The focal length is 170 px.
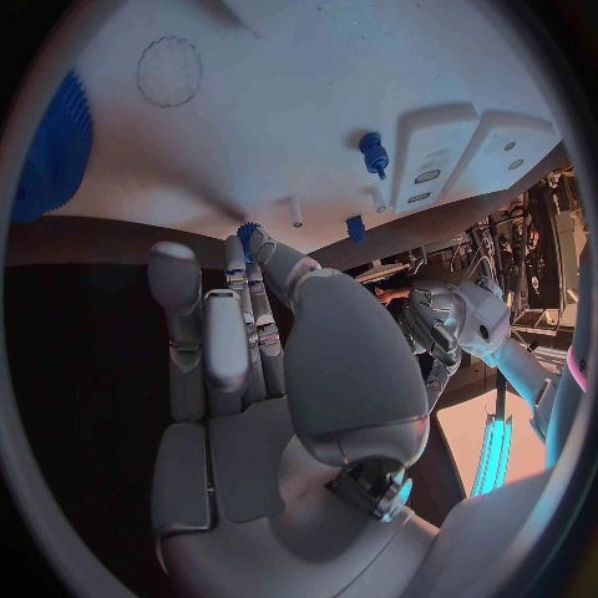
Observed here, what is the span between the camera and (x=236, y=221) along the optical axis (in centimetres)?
12.8

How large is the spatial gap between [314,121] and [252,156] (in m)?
0.034

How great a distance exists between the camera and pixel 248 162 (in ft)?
0.253

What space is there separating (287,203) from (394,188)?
0.099m

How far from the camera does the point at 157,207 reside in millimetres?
78

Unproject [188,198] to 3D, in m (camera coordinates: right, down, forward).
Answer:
(-0.065, -0.050, 0.085)

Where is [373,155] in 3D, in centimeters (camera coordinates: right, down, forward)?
(4.3, -6.4, 7.4)

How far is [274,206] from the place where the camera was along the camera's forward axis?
0.410ft

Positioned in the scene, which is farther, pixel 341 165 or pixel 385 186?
pixel 385 186

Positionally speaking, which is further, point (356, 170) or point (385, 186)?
point (385, 186)

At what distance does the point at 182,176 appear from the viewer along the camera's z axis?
0.068 m

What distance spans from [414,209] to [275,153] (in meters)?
0.198

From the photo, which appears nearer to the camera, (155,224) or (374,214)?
(155,224)

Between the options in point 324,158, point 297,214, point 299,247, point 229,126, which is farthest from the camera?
point 299,247

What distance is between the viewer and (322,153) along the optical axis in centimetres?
8.3

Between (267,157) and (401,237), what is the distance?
0.346 metres

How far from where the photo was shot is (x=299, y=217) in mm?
120

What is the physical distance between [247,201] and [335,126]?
0.071 meters

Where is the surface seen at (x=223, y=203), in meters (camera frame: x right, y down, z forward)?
(-0.049, -0.052, 0.102)

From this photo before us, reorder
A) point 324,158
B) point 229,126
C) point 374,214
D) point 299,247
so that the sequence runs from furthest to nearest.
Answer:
point 299,247
point 374,214
point 324,158
point 229,126

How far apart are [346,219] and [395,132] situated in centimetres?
11.2

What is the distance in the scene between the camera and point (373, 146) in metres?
0.073

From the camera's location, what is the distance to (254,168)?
82mm
